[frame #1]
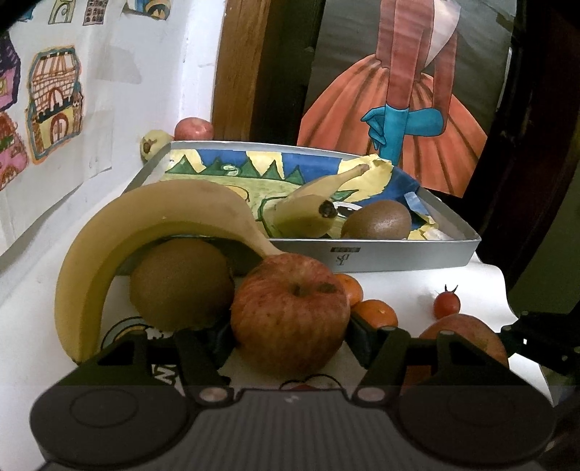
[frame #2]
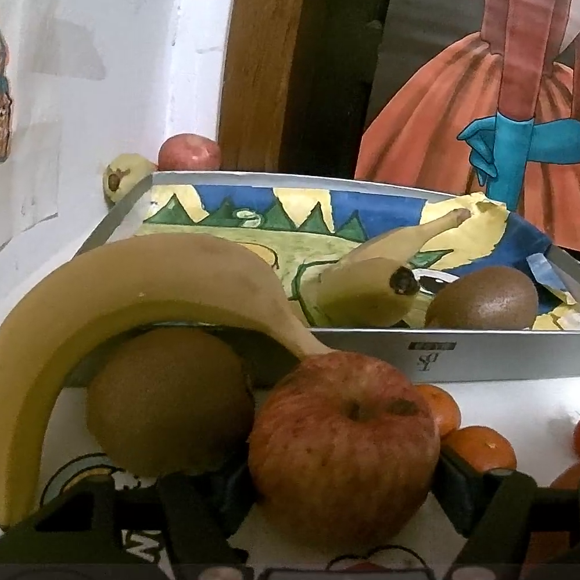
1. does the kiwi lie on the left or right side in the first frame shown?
left
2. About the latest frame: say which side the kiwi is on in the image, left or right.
left
